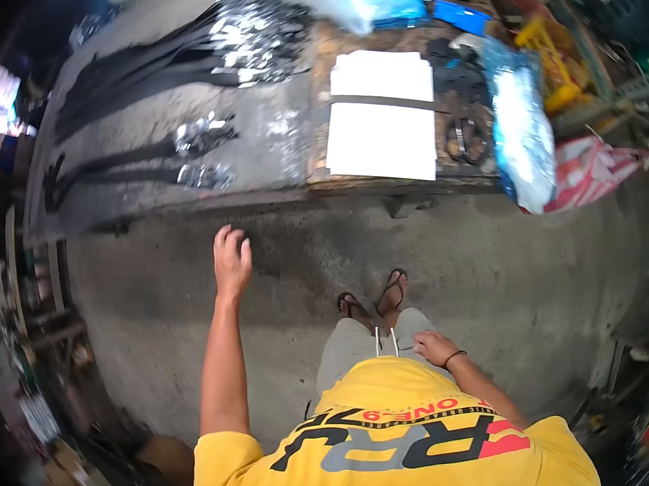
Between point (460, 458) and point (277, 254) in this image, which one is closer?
point (460, 458)

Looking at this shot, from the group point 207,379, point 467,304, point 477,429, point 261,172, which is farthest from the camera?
point 467,304

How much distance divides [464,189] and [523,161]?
0.160 m

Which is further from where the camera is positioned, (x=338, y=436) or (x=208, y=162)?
(x=208, y=162)

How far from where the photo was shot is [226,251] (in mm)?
502

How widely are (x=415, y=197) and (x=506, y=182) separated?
80.3cm

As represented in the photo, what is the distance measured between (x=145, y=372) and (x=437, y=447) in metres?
2.008

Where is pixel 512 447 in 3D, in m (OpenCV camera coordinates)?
(0.173, 0.197, 0.144)

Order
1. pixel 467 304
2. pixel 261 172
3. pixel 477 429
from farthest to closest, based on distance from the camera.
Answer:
pixel 467 304, pixel 261 172, pixel 477 429

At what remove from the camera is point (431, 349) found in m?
0.540

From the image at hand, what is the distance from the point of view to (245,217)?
135.3cm

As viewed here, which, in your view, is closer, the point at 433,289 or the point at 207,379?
the point at 207,379

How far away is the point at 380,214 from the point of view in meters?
1.295

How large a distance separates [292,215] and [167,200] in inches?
30.14

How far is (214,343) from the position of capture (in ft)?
1.334

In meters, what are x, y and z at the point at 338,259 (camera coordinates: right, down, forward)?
(0.070, 0.083, 1.318)

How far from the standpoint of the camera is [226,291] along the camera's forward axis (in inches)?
18.92

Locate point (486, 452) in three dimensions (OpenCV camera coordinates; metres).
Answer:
(0.143, 0.195, 0.150)

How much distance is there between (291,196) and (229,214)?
0.885 m

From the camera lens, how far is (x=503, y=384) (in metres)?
1.163

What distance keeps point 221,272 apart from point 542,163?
69.2 centimetres

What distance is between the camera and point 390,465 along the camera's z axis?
0.545 ft

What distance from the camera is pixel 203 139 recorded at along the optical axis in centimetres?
56.5
